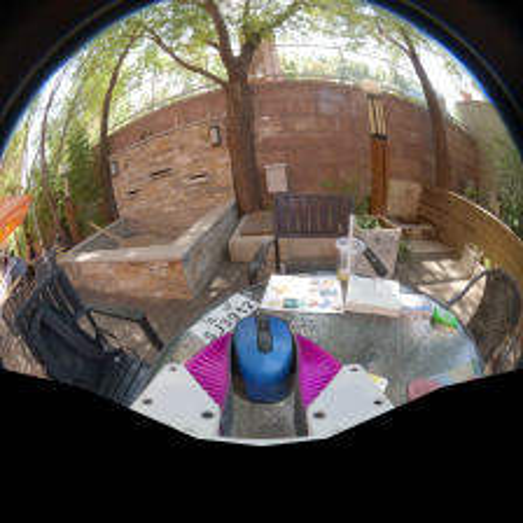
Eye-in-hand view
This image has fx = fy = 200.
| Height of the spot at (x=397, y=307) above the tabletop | 2 cm |
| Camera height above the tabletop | 35 cm |
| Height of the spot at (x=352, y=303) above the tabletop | 2 cm |
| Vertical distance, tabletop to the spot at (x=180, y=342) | 0 cm |
